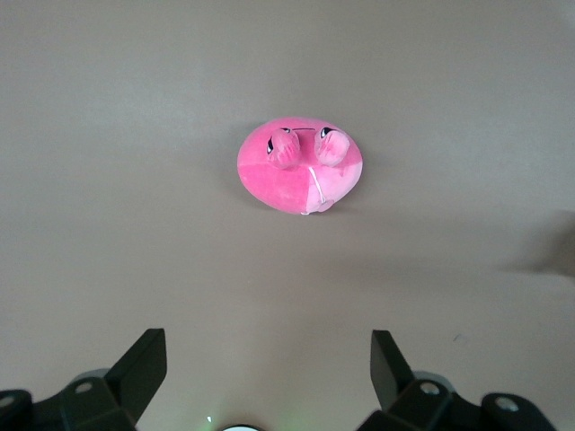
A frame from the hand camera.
Alignment to the toy at pixel (300, 163), two components please: lateral and vertical.
(a) right: 0.02 m, up: 0.11 m (b) left: 0.02 m, down: 0.11 m (c) right: 0.02 m, down: 0.11 m (d) left: 0.02 m, up: 0.11 m
Answer: a
With 0.2 m more along my pointing direction, would I still be short of the toy at pixel (300, 163)?
(a) No (b) Yes
Answer: b
